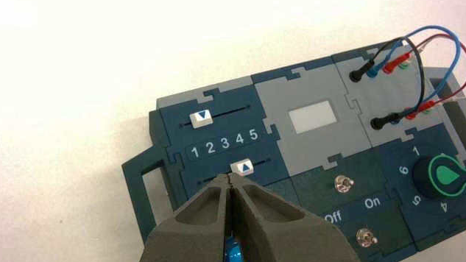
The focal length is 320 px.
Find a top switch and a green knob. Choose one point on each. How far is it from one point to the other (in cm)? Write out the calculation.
Top switch: pixel (200, 117), depth ≈ 30.5 cm
Green knob: pixel (441, 177), depth ≈ 32.1 cm
Difference in the image plane ≈ 25.1 cm
Depth difference = 32.1 - 30.5 = 1.6 cm
Total distance = √(difference in the image plane² + depth difference²) = √(25.1² + 1.6²) = 25.2 cm
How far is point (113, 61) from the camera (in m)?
0.381
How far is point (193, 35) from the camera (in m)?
0.407
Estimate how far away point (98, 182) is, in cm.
34.8
